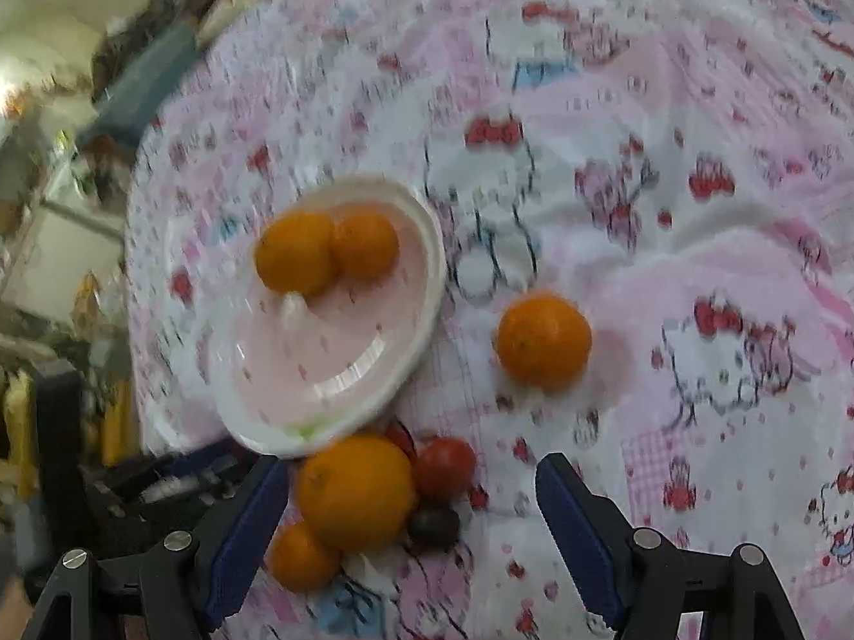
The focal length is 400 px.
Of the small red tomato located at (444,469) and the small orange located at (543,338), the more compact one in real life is the small red tomato.
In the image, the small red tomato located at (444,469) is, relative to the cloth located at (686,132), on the left.
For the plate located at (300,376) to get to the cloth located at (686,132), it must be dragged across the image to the right.
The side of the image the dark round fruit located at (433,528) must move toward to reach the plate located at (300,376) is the left.
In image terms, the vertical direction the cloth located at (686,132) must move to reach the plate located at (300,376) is down.
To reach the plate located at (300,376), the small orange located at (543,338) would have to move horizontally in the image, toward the left.
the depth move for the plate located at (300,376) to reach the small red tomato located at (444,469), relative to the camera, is closer
